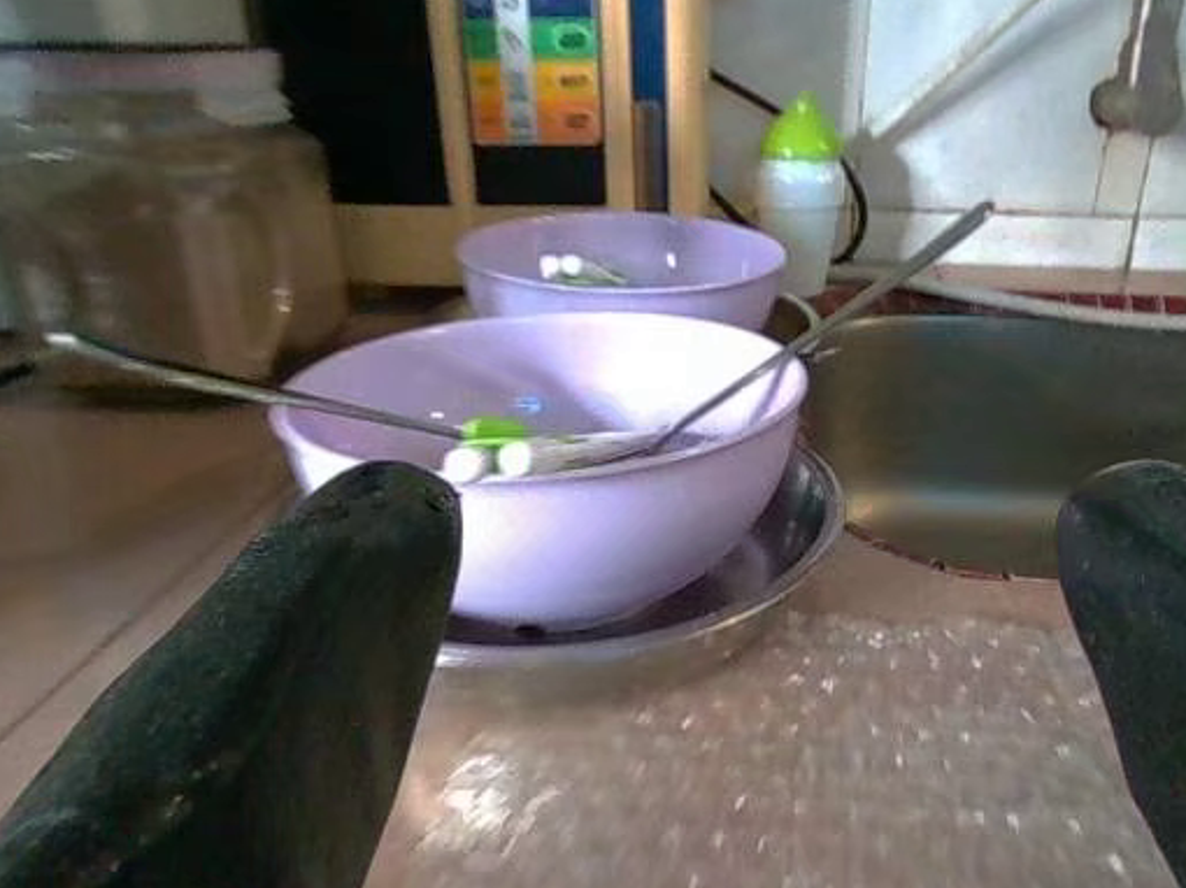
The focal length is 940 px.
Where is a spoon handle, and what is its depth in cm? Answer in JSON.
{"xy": [326, 405], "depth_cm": 25.1}
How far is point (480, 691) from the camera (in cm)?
22.7
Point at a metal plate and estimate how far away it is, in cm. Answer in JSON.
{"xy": [710, 619], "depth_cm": 21.0}
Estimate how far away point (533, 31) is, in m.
0.454
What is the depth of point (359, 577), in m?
0.077
